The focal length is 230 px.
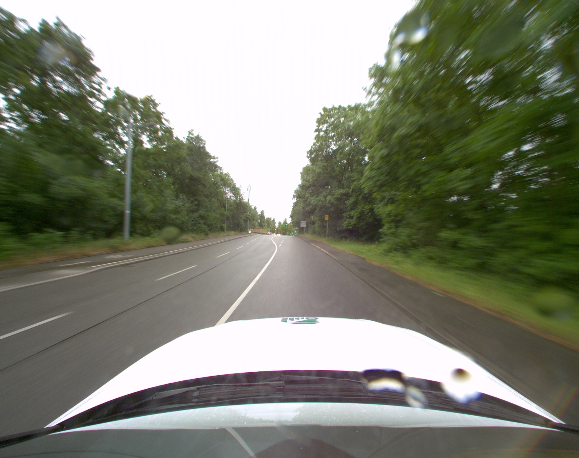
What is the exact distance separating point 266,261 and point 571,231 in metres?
9.70

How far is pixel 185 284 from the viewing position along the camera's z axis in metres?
6.72

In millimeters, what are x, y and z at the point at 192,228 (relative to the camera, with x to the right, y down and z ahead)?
(-13718, -129, 33289)

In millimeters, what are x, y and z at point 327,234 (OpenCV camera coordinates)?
(5522, 774, 32567)

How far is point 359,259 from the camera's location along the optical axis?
439 inches

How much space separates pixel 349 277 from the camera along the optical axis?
23.9 ft

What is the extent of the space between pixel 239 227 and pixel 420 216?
66731 millimetres

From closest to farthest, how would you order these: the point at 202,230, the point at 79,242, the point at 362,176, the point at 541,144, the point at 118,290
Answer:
the point at 541,144
the point at 118,290
the point at 362,176
the point at 79,242
the point at 202,230

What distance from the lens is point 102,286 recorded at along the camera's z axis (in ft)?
21.6

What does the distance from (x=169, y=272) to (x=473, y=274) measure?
33.3 feet

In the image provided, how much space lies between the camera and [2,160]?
11021mm

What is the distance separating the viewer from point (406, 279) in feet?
21.0

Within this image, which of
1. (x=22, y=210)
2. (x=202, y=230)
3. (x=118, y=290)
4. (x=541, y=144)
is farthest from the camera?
(x=202, y=230)

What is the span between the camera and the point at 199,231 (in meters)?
32.3

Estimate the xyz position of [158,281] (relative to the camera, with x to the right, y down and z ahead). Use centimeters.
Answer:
(-391, 155, 702)

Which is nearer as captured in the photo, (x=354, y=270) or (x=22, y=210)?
(x=354, y=270)

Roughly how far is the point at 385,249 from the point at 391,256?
4.70 feet

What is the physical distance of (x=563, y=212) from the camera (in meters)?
5.63

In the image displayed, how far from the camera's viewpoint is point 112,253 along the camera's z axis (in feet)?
44.4

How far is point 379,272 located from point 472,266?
2866mm

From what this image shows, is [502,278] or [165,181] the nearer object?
[502,278]

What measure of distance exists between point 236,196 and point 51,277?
55.1 m

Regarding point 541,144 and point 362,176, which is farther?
point 362,176
